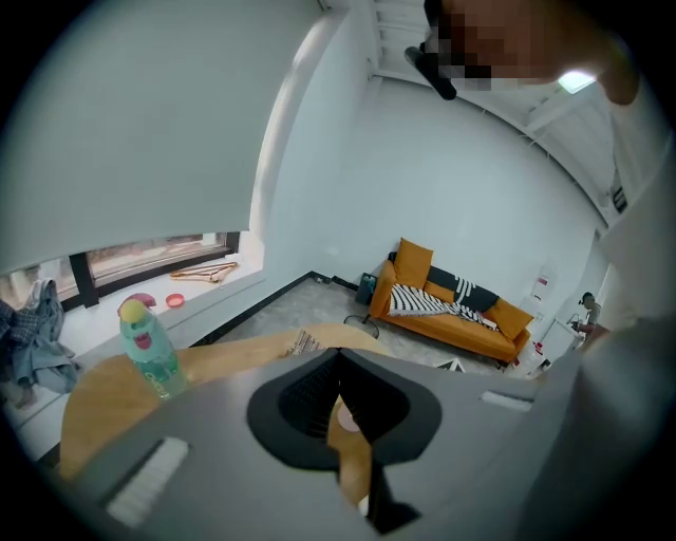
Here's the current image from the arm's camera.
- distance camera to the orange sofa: 1.16 metres
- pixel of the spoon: not in the image
